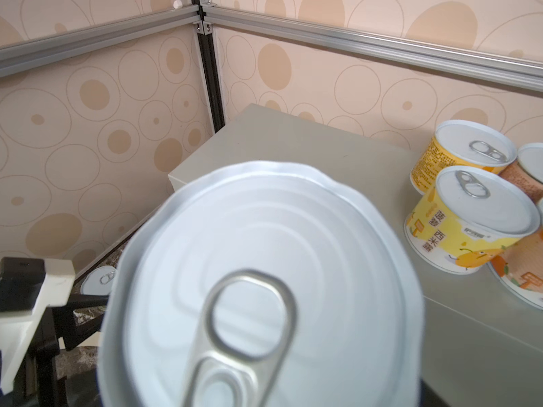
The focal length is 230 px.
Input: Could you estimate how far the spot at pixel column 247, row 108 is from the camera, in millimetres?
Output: 399
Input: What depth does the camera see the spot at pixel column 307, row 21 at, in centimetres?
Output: 48.3
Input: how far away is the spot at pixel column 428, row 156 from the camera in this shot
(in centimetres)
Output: 26.2
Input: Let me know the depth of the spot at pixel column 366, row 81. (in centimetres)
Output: 50.0
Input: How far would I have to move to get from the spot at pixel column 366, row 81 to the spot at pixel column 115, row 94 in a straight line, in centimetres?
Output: 56.8
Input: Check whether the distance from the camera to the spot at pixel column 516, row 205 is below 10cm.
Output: Nope.
